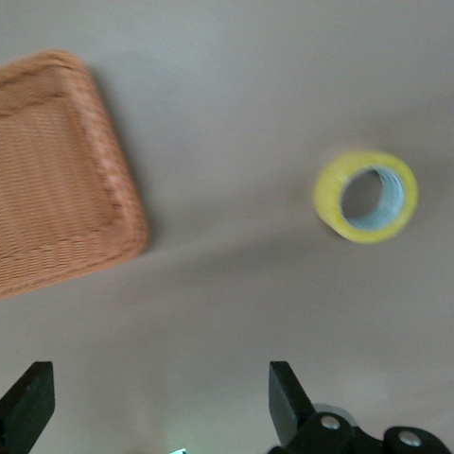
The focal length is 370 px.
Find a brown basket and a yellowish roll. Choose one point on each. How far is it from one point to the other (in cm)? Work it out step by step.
Brown basket: at (8, 198), depth: about 48.1 cm
Yellowish roll: at (381, 224), depth: about 46.3 cm
Difference across the image: about 48.3 cm
Depth difference = 48.1 - 46.3 = 1.8 cm
Total distance = sqrt(difference across the image^2 + depth difference^2) = sqrt(48.3^2 + 1.8^2) = 48.3 cm
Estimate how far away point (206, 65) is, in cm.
43.8
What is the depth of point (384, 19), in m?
0.425
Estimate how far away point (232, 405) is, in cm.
58.5
